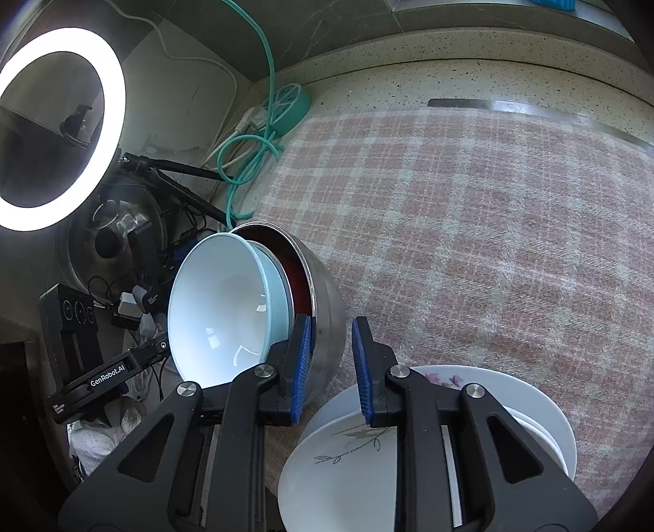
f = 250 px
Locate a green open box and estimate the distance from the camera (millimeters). This image doesn't seem to have a green open box in it.
Estimate the distance between the camera and the blue bowl. Answer in millimeters. A rough figure will do. Reply in plain English. Roughly 175 millimeters from the viewpoint.
The surface at (183, 194) to the pot lid at (110, 246), how far? Answer in millimeters. A rough figure will do. Reply in plain English. About 280 millimeters.
What's the depth to the surface at (238, 59)? Answer in millimeters. A rough figure will do. Reply in plain English. Close to 374 millimeters.
How far from the camera would you say the surface at (527, 256) is? Answer in millimeters. A rough figure will do. Reply in plain English. It's roughly 126 millimeters from the lens.
Is it the case that the surface at (340, 287) is closer to the camera than the teal power strip? (yes/no) Yes
